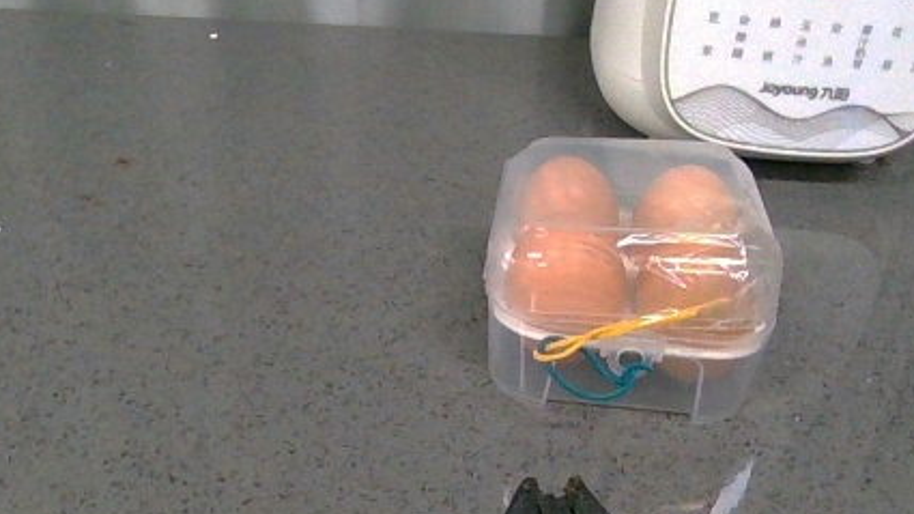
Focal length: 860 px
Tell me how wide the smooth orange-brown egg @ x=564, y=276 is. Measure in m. Approximately 0.040 m.
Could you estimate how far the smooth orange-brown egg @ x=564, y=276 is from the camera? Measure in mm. About 284 mm from the camera.
